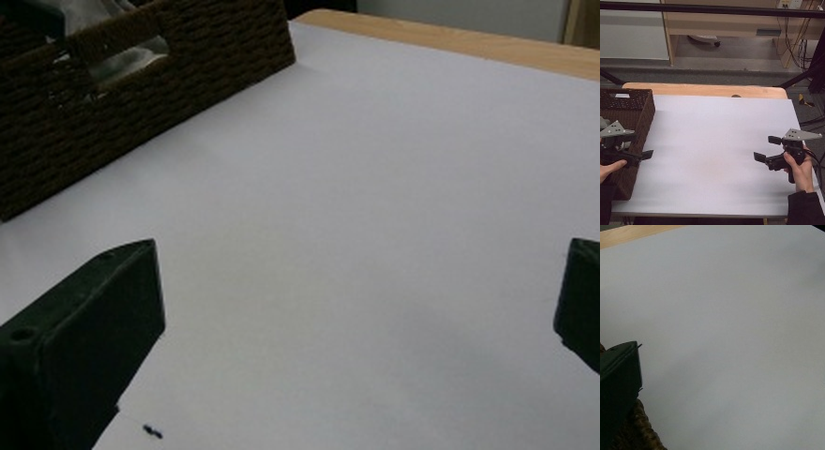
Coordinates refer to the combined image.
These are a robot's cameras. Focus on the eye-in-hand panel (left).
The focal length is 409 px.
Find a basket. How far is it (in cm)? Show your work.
Location: (111, 85)
Endpoints: (82, 31), (131, 148)
Size in the image = sqrt((131 - 82)^2 + (148 - 31)^2) = 127 px
Real size: about 11.7 cm
Depth = focal length * real size / size in the image = 409 * 11.7 / 127 = 37.7 cm
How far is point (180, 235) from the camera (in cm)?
32.6
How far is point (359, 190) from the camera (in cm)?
31.7
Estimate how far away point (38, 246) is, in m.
0.358
